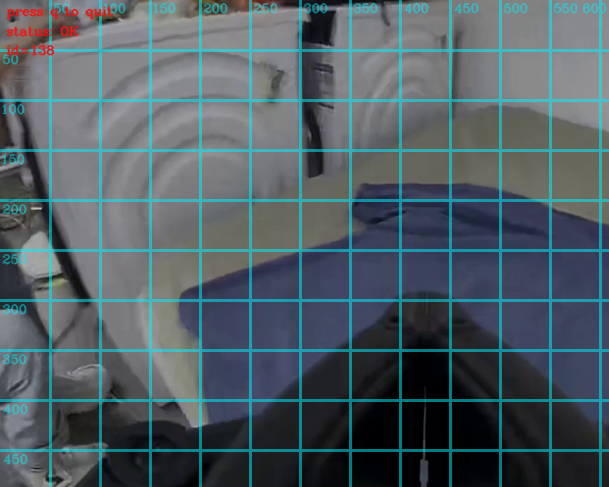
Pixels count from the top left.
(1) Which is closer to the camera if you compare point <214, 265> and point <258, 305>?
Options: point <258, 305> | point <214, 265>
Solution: point <258, 305>
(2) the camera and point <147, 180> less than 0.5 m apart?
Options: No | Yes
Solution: No
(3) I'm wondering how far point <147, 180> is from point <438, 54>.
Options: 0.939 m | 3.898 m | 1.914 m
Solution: 0.939 m
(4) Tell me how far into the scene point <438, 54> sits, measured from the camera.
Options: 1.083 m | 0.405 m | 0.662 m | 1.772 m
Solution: 1.083 m
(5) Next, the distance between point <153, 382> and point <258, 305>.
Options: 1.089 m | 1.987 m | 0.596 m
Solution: 0.596 m
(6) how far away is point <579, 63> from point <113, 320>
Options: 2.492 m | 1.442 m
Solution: 1.442 m
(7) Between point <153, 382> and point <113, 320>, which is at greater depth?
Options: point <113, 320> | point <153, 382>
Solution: point <153, 382>
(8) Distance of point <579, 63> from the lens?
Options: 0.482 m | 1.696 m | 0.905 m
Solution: 0.905 m
